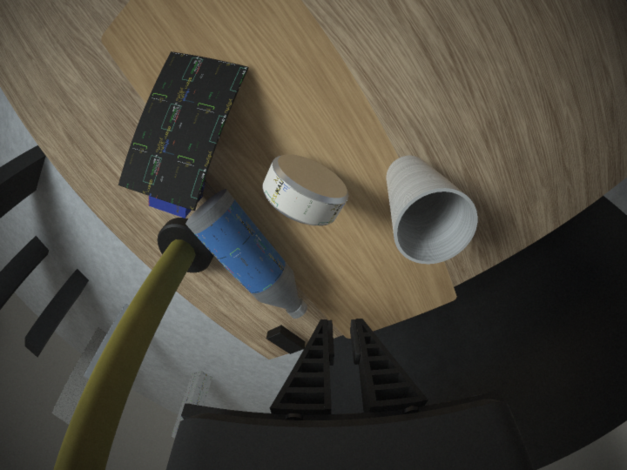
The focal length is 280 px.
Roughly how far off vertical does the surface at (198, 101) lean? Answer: 59 degrees
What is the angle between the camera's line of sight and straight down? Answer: 35 degrees
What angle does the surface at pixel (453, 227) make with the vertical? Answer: 6 degrees
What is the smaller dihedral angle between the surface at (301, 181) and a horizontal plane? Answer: 89 degrees
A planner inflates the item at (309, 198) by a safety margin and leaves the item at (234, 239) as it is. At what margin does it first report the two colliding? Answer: 52 mm
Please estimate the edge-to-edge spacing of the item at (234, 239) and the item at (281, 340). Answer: 81 mm
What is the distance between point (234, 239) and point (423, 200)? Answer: 222 mm
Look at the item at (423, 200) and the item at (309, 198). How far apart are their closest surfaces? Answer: 42 mm
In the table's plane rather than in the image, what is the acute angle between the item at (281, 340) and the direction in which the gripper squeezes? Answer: 51 degrees
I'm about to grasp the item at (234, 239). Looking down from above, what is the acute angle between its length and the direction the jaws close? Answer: 60 degrees
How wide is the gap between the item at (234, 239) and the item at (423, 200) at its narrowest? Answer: 156 mm
